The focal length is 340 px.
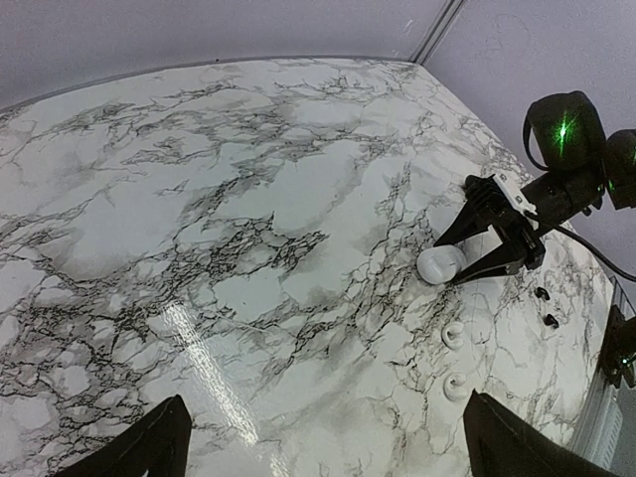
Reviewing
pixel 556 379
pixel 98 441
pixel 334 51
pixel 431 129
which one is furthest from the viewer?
pixel 334 51

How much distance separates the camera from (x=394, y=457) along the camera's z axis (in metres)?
0.230

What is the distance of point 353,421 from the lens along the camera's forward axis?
0.238m

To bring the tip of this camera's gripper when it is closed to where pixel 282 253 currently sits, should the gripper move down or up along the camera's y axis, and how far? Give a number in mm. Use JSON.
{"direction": "up", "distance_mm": 45}

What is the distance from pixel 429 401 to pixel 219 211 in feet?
0.847

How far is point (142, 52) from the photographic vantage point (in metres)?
0.364

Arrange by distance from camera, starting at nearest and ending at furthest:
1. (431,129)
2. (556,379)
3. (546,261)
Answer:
1. (556,379)
2. (546,261)
3. (431,129)

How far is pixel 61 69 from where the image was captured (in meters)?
0.297

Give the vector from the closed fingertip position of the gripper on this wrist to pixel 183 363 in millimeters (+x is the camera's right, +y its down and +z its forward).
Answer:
(-103, 32, 125)

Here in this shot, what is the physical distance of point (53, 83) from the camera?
0.989 feet

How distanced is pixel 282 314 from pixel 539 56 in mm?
746

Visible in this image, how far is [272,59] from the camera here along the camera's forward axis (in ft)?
1.626

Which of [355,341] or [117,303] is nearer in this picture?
[117,303]

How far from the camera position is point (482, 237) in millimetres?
424

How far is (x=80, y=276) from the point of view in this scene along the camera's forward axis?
0.713ft

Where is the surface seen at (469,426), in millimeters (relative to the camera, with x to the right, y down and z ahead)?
(47, 58, 90)

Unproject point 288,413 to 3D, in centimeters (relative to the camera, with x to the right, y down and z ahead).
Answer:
(-2.6, 12.4, 22.5)

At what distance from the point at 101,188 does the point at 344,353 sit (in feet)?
0.870

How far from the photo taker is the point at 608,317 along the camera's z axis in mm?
471

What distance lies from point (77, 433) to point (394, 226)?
355mm

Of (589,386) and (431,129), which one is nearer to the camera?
(589,386)

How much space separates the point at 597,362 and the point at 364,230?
446 mm

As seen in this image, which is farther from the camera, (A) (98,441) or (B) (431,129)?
(B) (431,129)

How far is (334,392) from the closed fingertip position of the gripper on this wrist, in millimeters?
166

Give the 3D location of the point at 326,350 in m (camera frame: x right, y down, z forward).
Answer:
(0.002, 0.085, 0.264)

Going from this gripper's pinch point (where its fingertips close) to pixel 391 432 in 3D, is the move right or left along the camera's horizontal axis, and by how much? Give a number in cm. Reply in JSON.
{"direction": "right", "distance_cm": 5.4}

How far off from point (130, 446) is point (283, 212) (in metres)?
0.275
